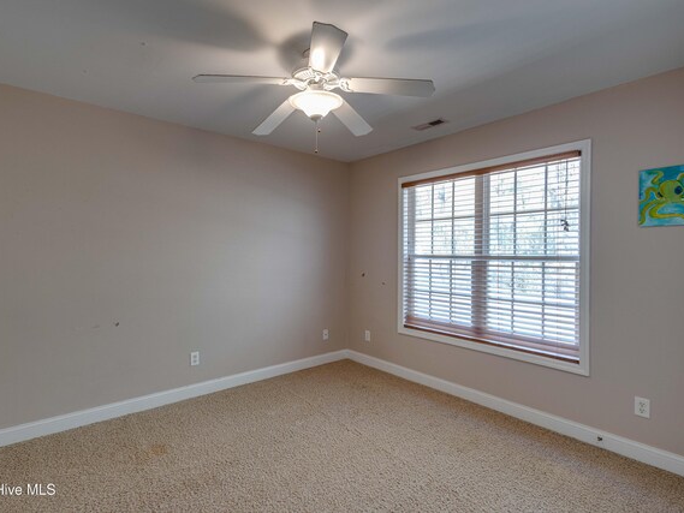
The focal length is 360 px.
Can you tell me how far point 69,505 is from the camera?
1857 mm

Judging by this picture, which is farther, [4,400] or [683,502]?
[4,400]

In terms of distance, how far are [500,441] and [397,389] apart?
1082 millimetres

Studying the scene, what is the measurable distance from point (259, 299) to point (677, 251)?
128 inches

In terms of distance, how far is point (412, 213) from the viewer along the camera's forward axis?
3827 millimetres

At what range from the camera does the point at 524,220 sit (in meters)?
2.95

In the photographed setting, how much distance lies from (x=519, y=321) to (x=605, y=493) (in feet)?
3.99

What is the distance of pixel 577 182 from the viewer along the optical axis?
267 centimetres

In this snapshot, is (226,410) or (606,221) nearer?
(606,221)

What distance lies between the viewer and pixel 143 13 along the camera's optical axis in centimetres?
168

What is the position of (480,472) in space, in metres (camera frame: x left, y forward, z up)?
(-0.83, 2.23, -1.31)

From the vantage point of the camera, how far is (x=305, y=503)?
1.92 metres

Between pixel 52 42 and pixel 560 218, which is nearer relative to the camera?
pixel 52 42

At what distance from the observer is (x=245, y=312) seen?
11.9ft

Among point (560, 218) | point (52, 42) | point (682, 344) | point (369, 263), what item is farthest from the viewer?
point (369, 263)

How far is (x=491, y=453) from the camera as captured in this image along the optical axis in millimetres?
2431

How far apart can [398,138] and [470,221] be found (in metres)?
1.05

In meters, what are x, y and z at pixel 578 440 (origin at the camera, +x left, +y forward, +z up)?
(-1.66, 2.60, -1.29)

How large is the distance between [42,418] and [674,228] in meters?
4.38

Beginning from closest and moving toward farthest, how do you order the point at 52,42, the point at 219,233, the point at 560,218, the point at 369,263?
the point at 52,42
the point at 560,218
the point at 219,233
the point at 369,263

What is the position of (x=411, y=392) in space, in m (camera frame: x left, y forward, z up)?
(-0.65, 3.44, -1.28)

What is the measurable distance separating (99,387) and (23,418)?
18.3 inches

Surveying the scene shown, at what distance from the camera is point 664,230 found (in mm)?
2312
